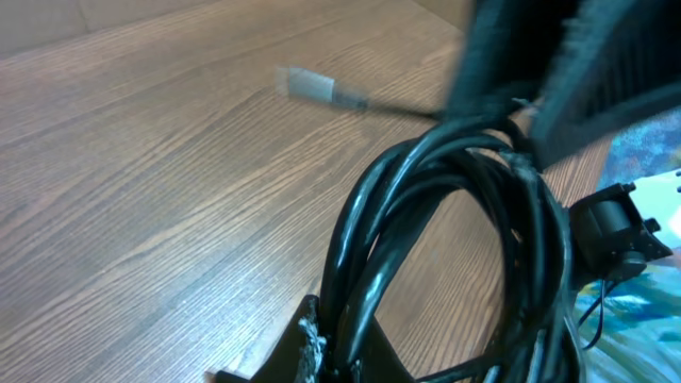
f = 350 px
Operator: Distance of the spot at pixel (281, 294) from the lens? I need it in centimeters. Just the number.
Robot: 38.8
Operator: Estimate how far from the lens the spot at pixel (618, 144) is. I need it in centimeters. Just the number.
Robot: 84.4
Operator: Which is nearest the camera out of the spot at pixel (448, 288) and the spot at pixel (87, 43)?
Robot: spot at pixel (448, 288)
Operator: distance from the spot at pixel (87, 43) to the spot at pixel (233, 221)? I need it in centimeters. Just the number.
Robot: 39.8
